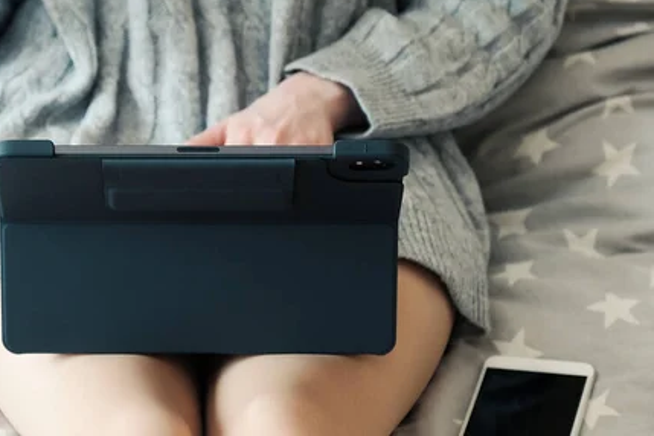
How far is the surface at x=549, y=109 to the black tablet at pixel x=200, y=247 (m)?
About 0.42 m.
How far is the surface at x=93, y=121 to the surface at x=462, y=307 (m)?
About 0.28 m.
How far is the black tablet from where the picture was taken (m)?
About 1.25 m.
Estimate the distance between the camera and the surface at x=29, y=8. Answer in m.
About 1.53 m.
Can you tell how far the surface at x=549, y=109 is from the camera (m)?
About 1.57 m.
